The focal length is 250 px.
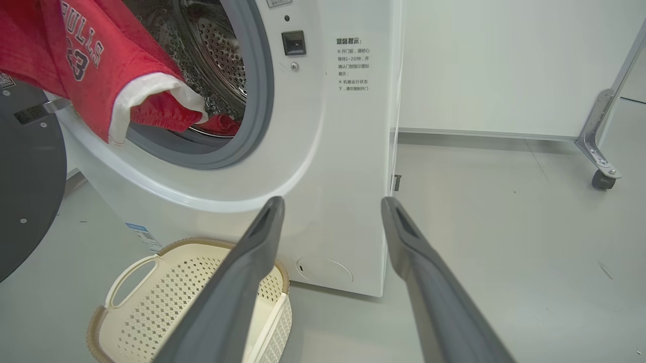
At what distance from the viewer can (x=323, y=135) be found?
26.0 cm

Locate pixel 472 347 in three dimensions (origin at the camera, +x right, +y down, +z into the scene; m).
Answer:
(0.031, 0.035, 0.050)

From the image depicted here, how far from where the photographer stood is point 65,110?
35.5 centimetres

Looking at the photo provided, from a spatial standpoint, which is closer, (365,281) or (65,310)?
(365,281)

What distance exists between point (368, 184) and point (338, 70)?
0.129m

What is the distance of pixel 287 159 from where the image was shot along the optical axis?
31.4 centimetres

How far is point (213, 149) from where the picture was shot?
1.172 ft

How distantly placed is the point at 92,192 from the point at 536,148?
1561 mm

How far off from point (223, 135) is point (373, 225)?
28.3 cm

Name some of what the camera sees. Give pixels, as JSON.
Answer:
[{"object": "washing machine door", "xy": [24, 176]}]

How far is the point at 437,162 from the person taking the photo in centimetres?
79.2

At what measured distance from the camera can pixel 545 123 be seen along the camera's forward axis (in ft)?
2.297

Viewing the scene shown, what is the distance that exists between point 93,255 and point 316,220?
2.249 ft

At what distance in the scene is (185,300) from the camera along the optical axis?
1.601 ft

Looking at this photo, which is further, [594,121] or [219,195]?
[594,121]

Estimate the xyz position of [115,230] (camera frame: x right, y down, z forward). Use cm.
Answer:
(-60.3, 15.0, 71.2)

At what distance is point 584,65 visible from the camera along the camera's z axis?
580 mm

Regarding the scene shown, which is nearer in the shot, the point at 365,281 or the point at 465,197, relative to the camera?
the point at 365,281
